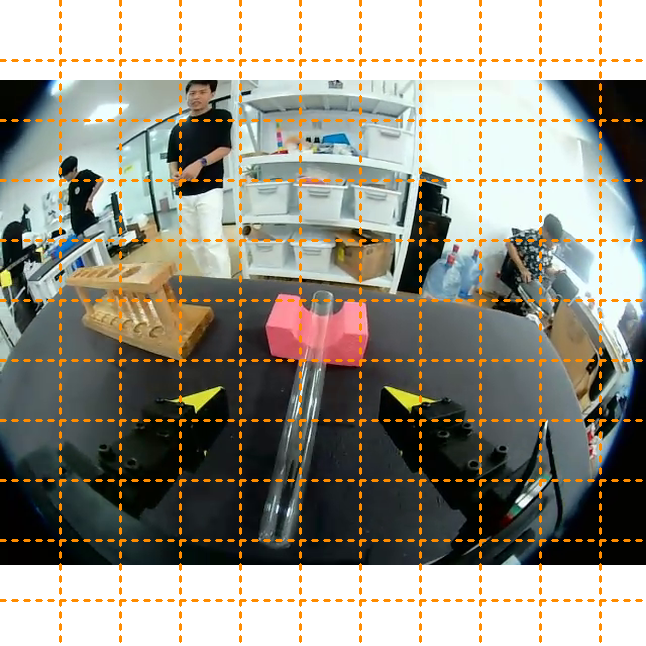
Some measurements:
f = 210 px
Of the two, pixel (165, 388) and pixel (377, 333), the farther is pixel (377, 333).
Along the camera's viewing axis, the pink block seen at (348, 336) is 6.3 in out.
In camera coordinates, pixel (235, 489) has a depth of 3.7 in.
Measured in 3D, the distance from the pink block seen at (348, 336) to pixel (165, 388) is 6.5 in.
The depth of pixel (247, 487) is 3.8 in.
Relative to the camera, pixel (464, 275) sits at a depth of 59.1 in.
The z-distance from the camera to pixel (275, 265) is 61.3 in.
